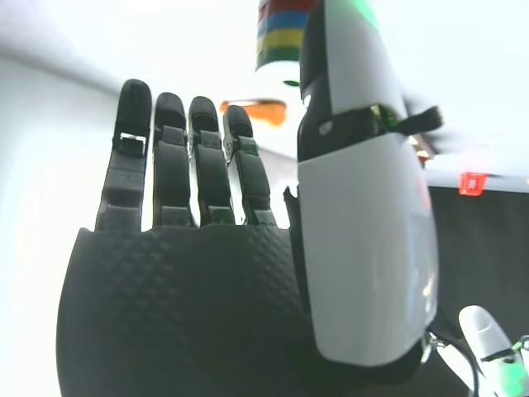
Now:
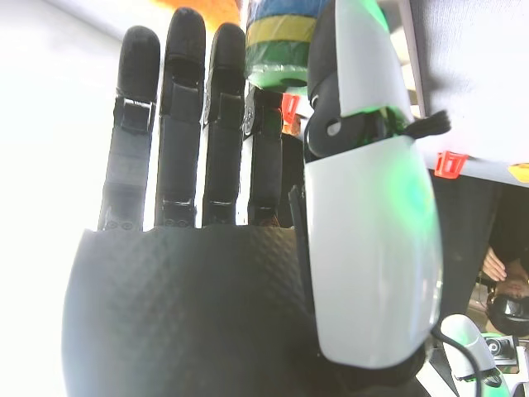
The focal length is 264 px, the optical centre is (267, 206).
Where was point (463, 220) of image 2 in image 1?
[510, 237]
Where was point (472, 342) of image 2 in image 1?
[487, 326]
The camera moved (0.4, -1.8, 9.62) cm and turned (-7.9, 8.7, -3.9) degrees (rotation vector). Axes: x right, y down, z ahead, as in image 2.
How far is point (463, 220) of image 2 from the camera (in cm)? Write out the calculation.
Match in image 1: (510, 237)
Lens distortion: too large to triangulate
Depth by eye ≈ 89.6 cm
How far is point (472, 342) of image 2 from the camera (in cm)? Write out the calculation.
Match in image 1: (487, 326)
Lens distortion: too large to triangulate
Depth by eye ≈ 22.2 cm
